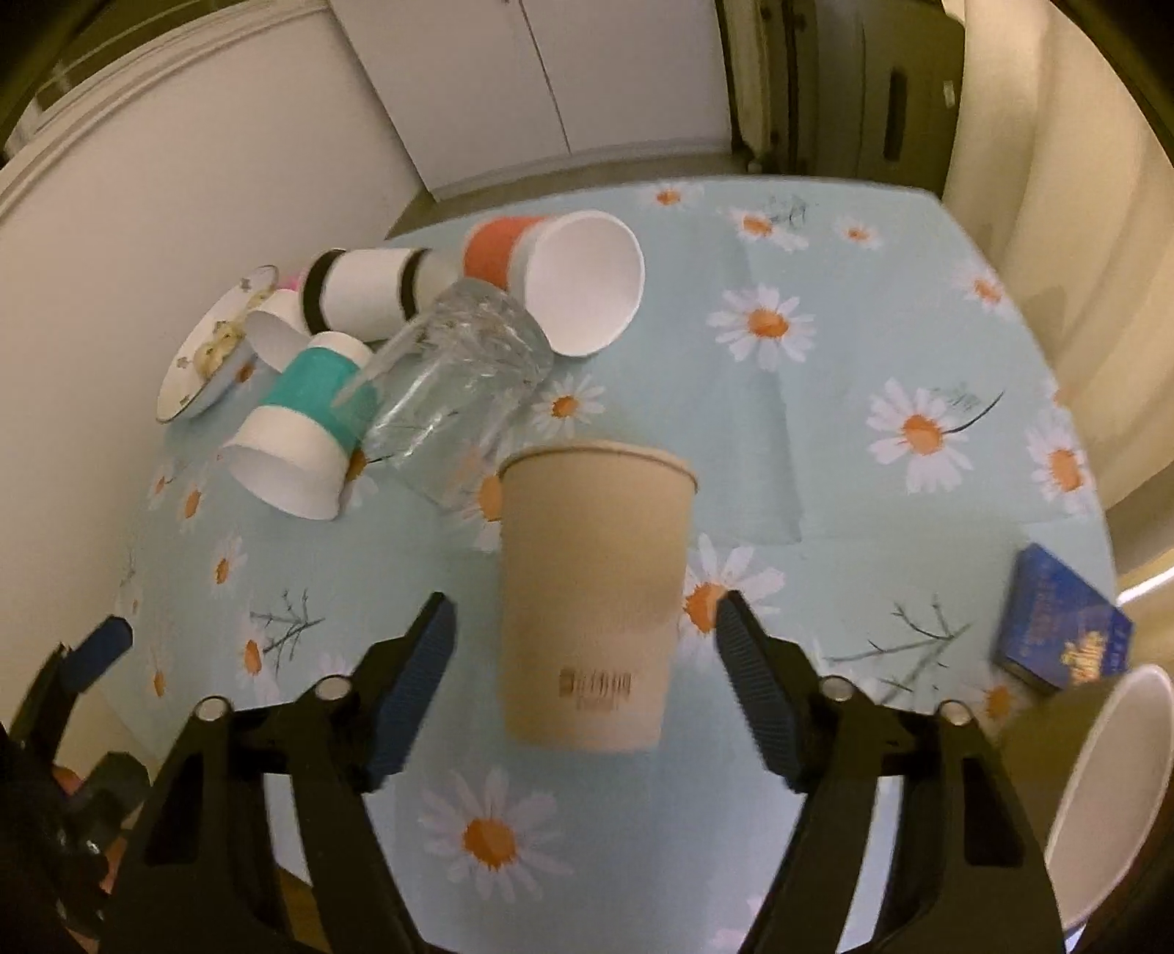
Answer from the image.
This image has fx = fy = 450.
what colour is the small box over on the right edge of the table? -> blue, with some gold
For a 40 millimeters opening, is the brown paper cup @ <596, 599> narrow enough? -> No.
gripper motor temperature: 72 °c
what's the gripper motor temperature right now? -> 72 °c
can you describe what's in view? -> a gripper is reaching over a table with a light blue cloth covered in daisies. there are several paper cups, a clear glass mug lying on its side, a plate and a small blue box on it. behind the table you can see white cabinet doors, a dark suitcase-like thing and a cream curtain.
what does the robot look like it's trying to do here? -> pick up a paper cup
